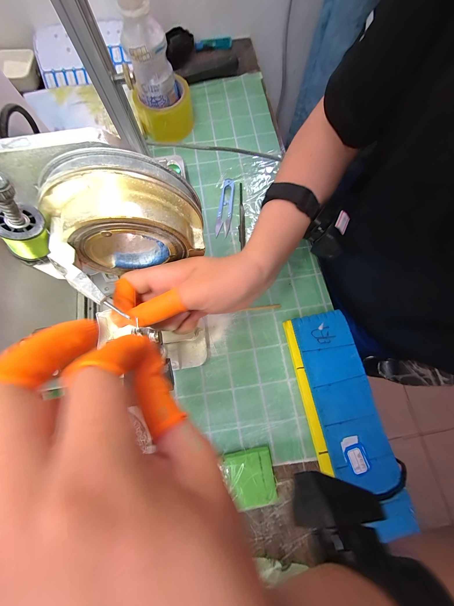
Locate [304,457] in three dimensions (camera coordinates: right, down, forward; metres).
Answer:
(0.098, 0.195, 0.268)

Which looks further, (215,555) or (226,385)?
(226,385)

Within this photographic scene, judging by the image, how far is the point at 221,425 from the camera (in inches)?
10.92

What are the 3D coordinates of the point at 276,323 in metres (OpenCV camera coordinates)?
(0.072, 0.030, 0.309)

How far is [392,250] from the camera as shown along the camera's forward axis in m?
0.249

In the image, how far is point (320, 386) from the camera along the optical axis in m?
0.263

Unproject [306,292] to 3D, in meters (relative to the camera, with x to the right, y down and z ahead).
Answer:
(0.121, -0.015, 0.321)

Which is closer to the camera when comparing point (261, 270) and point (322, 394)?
point (261, 270)

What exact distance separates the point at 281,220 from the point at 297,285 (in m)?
0.124

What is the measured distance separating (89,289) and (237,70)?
21.54 inches

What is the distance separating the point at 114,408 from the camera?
0.076 meters

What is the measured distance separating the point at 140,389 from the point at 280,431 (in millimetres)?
234

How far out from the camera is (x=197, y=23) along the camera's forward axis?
433mm

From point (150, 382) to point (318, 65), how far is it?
71.9 cm

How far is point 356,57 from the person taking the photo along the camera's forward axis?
21.6 centimetres

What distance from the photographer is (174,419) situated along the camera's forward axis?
102 millimetres

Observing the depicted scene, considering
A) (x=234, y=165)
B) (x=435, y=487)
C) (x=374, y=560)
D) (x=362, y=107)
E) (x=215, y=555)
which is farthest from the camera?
(x=435, y=487)

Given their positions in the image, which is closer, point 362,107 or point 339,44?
point 362,107

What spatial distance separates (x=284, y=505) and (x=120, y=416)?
0.963ft

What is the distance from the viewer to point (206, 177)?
37.7 centimetres

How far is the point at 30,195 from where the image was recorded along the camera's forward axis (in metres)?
0.160

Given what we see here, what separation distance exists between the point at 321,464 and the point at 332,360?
0.396ft

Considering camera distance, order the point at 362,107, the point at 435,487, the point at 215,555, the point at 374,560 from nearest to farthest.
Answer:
the point at 215,555 < the point at 374,560 < the point at 362,107 < the point at 435,487
